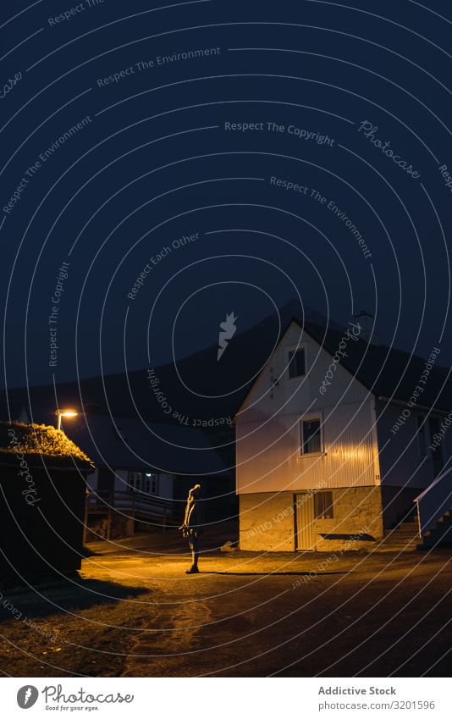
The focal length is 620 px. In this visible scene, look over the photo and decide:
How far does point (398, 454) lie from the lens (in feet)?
77.7

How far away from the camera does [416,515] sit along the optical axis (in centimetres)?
2348

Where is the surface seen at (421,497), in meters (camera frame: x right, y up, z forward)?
(6.44, -4.53, 20.48)

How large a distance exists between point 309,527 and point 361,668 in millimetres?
19417

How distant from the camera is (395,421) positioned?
24.1 meters

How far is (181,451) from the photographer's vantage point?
5075 centimetres

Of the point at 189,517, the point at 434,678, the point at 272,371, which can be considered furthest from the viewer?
the point at 272,371

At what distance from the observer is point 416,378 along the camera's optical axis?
28.1m

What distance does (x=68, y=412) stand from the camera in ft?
71.5

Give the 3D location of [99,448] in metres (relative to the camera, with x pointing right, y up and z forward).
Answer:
(-8.85, -6.22, 43.59)

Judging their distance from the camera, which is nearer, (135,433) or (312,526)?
(312,526)

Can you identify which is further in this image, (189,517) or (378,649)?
(189,517)

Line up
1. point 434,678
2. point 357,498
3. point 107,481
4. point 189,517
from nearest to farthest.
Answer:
1. point 434,678
2. point 189,517
3. point 357,498
4. point 107,481

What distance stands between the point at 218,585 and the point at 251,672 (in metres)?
7.48

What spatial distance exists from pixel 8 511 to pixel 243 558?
477 inches

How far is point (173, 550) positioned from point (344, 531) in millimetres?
8388

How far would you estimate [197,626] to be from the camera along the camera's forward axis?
9047mm

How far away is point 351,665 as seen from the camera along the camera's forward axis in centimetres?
618

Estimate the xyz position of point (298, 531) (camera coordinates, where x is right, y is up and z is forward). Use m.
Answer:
(2.94, -6.99, 25.34)

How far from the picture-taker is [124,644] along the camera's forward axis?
25.7 ft

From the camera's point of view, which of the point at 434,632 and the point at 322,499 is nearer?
the point at 434,632

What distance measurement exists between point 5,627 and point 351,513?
17.2m

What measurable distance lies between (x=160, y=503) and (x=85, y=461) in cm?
2904
